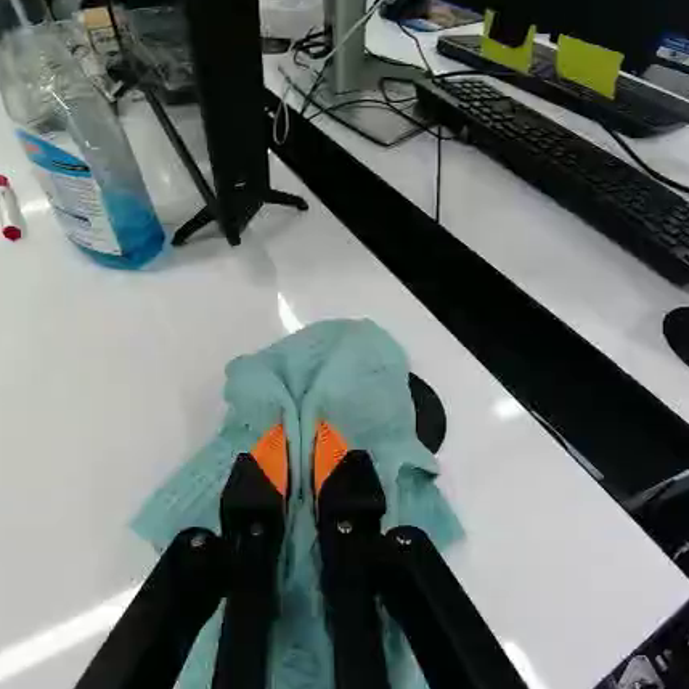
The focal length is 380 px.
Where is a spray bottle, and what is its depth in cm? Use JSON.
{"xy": [98, 183], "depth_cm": 30.4}
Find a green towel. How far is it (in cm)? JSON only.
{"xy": [347, 376], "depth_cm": 20.1}
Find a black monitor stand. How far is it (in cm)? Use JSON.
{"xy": [232, 151], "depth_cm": 28.7}
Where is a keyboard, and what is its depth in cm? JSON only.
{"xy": [588, 174], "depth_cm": 41.7}
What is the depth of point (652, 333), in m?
0.325
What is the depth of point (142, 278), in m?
0.371
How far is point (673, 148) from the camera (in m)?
0.509
